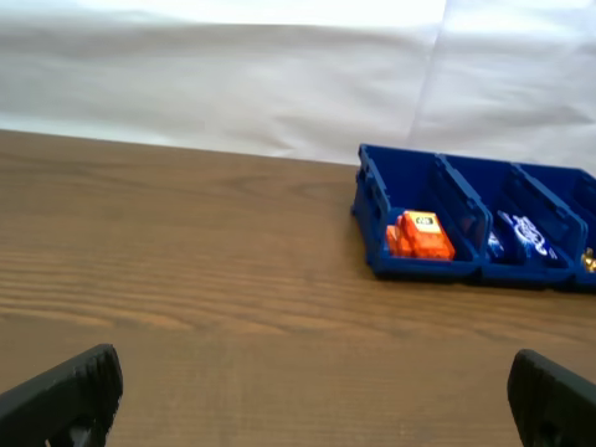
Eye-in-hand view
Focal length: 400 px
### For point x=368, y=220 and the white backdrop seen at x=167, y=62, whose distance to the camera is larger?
the white backdrop seen at x=167, y=62

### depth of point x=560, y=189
50.3cm

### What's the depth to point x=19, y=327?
29.7cm

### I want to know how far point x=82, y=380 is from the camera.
8.7cm

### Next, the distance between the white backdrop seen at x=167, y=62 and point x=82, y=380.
52.1cm

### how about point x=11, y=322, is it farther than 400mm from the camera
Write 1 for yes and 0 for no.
0

